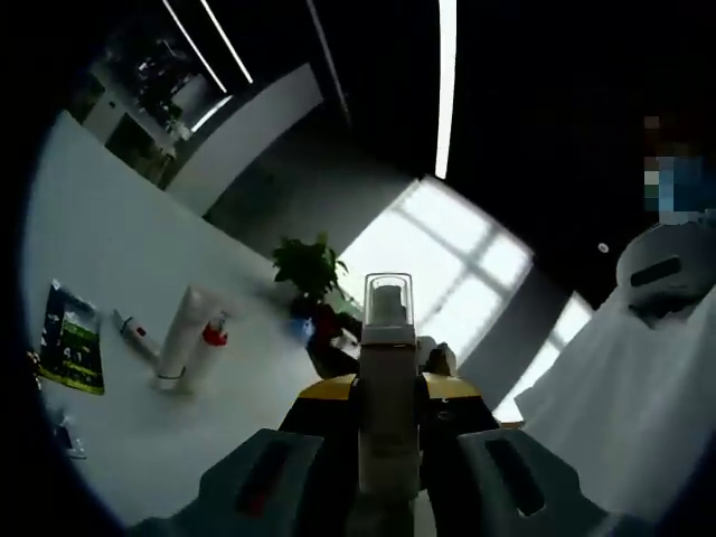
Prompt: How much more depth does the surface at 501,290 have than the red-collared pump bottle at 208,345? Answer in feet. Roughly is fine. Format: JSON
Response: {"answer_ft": 7}

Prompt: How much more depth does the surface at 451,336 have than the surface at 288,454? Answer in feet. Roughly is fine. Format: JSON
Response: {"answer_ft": 7}

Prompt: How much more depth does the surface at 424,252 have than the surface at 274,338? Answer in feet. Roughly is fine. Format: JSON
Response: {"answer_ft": 6}

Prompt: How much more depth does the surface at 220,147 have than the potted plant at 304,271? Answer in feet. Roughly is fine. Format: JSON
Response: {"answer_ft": 3}

